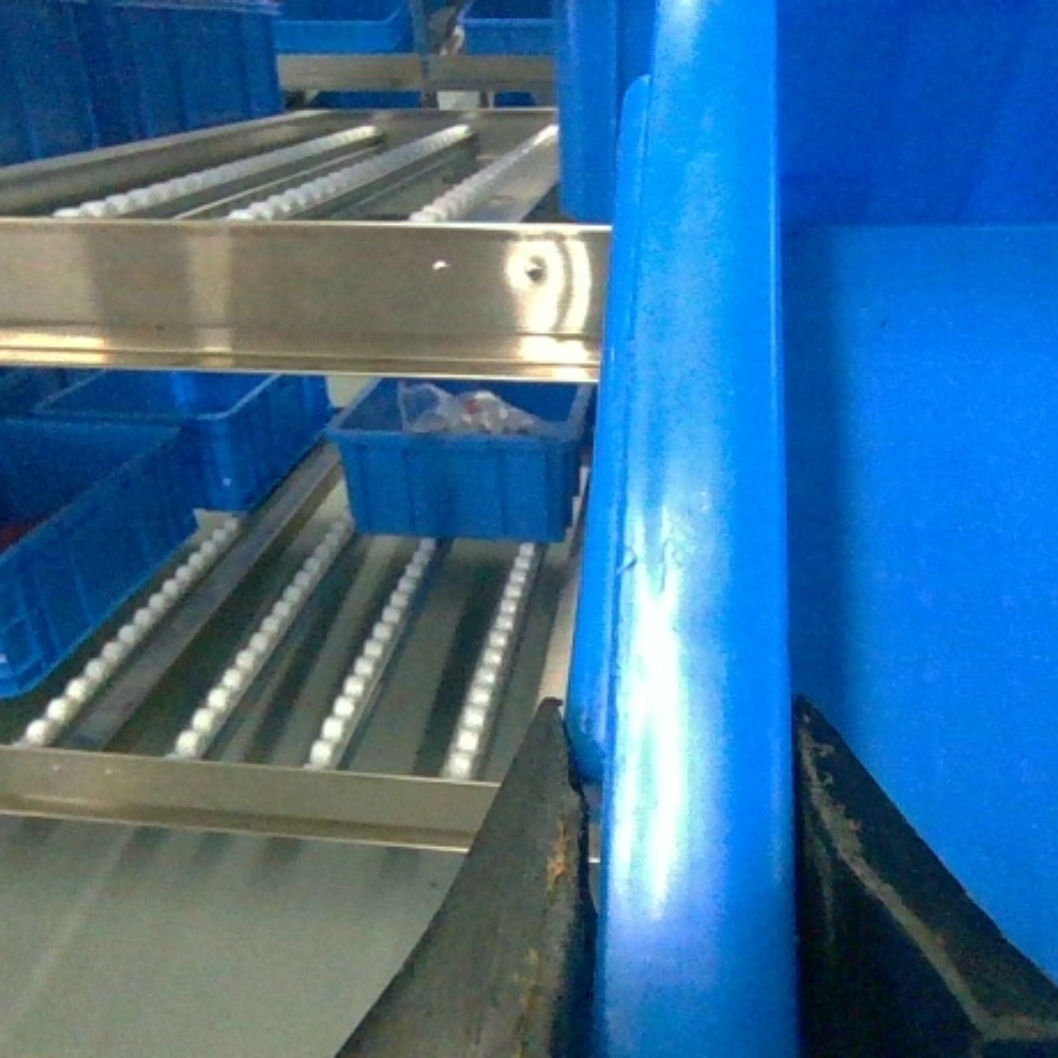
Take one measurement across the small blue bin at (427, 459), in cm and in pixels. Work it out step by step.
True size ~ 30.7 cm
Edge pixels: (342, 457), (577, 463)
Size in pixels = sqrt((577 - 342)**2 + (463 - 457)**2) = 235 px
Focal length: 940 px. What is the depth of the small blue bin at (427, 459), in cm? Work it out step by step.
Depth = focal length * true size / size in pixels = 940 * 30.7 / 235 = 122.8 cm
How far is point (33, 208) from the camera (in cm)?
86.1
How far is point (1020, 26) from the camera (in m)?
0.236
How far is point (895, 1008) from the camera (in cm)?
6.4
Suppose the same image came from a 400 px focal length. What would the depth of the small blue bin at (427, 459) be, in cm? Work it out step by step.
Depth = focal length * true size / size in pixels = 400 * 30.7 / 235 = 52.3 cm
